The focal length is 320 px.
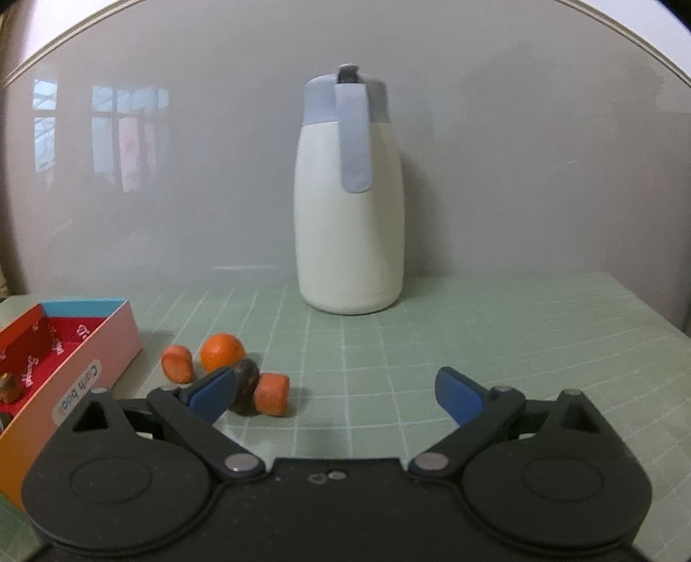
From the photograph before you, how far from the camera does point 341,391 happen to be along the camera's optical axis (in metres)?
0.247

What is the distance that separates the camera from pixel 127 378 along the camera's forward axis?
254 mm

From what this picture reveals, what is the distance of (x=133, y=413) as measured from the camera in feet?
0.245

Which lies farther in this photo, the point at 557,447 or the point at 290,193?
the point at 290,193

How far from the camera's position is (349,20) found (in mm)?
335

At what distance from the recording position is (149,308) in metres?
0.393

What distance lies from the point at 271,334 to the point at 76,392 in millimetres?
205

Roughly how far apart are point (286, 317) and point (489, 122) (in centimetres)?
39.8

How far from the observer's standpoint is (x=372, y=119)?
0.286m

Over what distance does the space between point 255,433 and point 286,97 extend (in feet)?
1.352

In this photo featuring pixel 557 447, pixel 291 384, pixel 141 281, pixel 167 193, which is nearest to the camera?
pixel 557 447

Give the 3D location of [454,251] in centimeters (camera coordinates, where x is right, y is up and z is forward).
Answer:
(17.9, 6.5, 46.4)

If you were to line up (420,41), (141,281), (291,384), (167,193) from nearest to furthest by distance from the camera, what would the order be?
(291,384)
(420,41)
(167,193)
(141,281)

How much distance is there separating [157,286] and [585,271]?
2.532ft

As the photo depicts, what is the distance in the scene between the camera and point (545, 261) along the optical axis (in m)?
0.465

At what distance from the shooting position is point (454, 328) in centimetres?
32.2

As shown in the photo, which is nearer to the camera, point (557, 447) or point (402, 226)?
point (557, 447)

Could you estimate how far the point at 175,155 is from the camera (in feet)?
1.354

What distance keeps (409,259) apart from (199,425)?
43.3 cm

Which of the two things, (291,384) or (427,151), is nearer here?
(291,384)

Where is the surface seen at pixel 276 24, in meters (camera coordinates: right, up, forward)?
(-0.088, 0.390, 0.337)

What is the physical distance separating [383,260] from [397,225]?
42 millimetres

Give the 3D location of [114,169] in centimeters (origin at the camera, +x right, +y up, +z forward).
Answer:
(-37.4, 21.0, 41.5)
